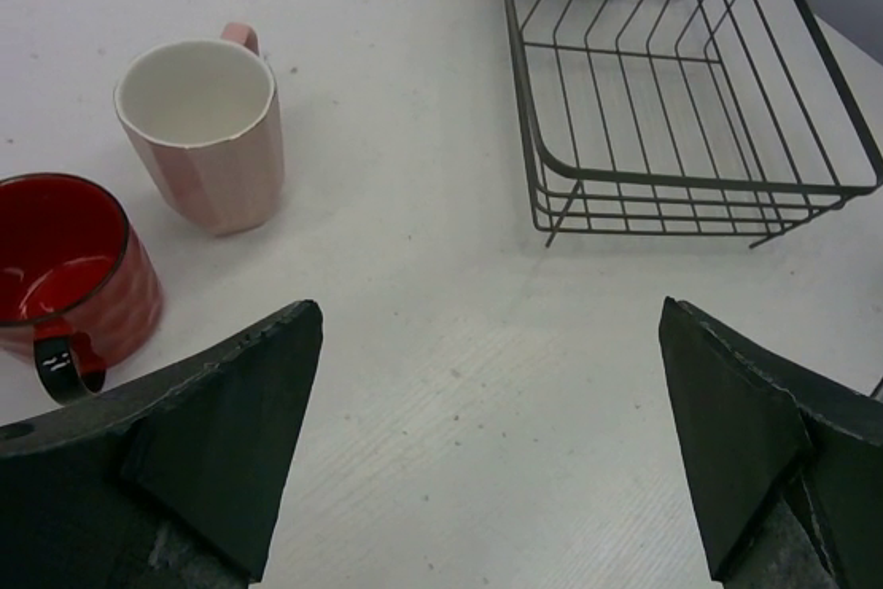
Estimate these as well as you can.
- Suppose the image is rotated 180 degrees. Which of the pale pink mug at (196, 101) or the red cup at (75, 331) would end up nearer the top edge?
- The red cup
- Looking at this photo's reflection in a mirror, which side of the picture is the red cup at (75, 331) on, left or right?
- Right
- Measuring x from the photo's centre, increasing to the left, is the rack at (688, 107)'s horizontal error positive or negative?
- Negative
